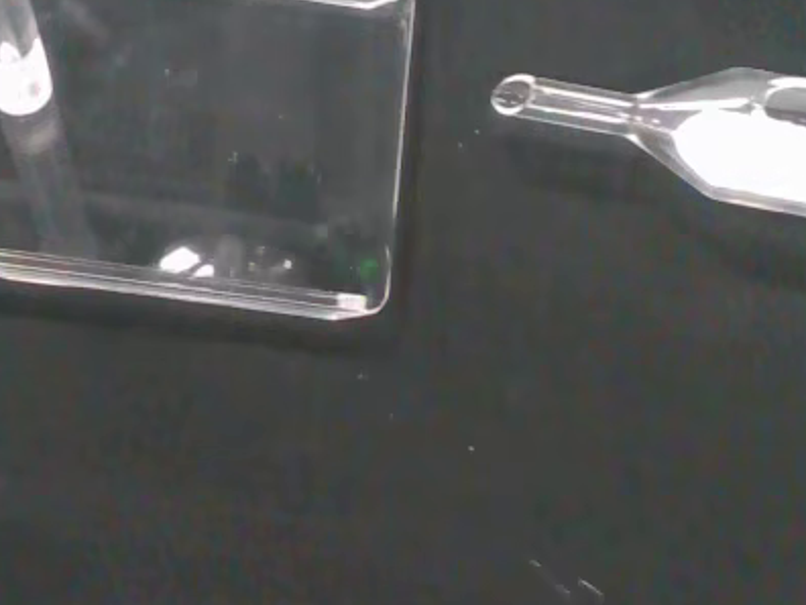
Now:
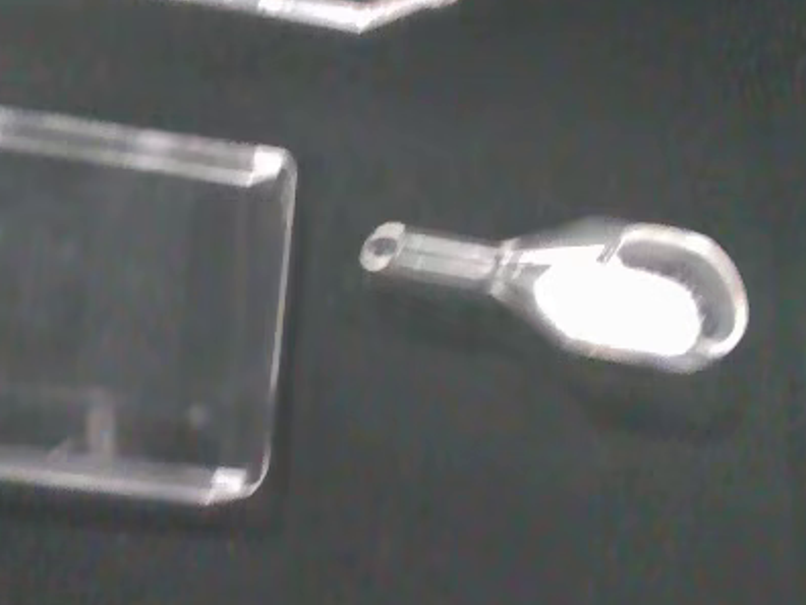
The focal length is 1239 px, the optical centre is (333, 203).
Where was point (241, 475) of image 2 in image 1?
[362, 299]
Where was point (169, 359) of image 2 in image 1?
[290, 186]
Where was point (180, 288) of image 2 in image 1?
[300, 116]
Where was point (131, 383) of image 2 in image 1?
[253, 209]
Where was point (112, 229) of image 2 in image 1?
[234, 56]
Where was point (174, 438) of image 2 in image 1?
[295, 262]
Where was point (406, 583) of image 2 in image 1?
[520, 404]
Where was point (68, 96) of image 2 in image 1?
out of view
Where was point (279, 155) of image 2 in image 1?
out of view
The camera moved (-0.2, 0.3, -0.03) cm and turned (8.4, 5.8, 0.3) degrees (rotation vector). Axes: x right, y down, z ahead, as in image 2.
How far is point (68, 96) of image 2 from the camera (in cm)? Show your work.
Same point in image 1: out of view, so can't triangulate
Depth by eye ≈ 35.3 cm
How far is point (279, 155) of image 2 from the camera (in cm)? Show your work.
Same point in image 1: out of view, so can't triangulate
Depth by eye ≈ 35.6 cm
